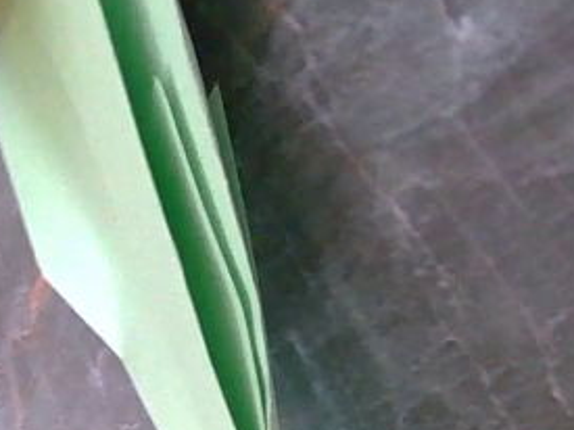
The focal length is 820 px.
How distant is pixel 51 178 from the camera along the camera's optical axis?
0.493 ft

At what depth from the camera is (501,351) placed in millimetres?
83

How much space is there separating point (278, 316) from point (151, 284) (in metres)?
0.024

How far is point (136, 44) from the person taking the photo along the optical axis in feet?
0.371

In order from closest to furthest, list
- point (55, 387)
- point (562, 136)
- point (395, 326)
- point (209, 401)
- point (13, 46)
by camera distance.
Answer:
point (562, 136), point (395, 326), point (209, 401), point (13, 46), point (55, 387)

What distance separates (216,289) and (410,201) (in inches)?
1.27

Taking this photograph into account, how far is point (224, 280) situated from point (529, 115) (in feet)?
0.152

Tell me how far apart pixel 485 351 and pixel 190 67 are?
50mm

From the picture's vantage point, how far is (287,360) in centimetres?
11.3

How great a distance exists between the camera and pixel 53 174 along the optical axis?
15.0 cm

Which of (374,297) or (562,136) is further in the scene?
(374,297)

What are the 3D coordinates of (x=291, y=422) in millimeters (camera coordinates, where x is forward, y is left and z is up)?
(115, -1, -30)

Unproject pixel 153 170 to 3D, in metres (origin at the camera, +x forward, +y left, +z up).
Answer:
(0.117, 0.019, 0.006)

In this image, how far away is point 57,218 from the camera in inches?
6.03

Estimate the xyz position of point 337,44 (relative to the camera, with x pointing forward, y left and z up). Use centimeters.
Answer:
(9.3, -0.6, 1.9)

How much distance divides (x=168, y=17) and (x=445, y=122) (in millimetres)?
41

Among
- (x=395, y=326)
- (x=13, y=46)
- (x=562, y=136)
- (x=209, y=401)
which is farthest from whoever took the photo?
(x=13, y=46)

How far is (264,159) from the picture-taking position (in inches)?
4.23

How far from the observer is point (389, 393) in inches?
3.86

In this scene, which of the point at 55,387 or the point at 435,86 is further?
the point at 55,387

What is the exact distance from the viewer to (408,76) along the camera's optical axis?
0.284 feet

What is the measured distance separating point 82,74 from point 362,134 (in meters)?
0.054

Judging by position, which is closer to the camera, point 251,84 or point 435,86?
point 435,86
